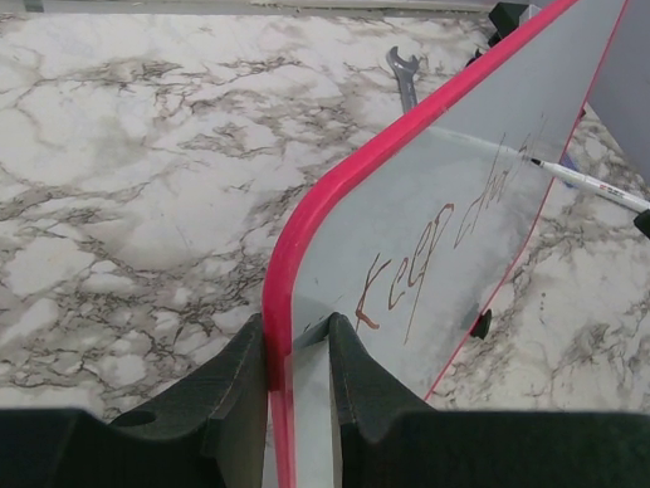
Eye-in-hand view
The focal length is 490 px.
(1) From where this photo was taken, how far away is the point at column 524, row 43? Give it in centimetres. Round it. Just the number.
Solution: 19
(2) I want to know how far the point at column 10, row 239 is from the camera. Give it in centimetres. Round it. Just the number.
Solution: 35
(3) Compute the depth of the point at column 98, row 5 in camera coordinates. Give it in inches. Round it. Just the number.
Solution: 19
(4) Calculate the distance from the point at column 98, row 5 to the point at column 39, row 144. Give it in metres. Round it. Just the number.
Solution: 0.19
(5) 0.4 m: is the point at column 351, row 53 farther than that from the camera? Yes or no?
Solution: Yes.
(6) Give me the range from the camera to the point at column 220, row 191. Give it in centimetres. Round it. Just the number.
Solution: 44
